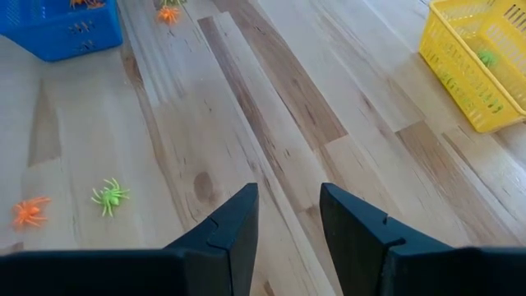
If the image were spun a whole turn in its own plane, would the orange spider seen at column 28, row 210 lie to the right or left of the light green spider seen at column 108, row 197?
left
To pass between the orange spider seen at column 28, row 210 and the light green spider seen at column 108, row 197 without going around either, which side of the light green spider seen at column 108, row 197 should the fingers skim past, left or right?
left
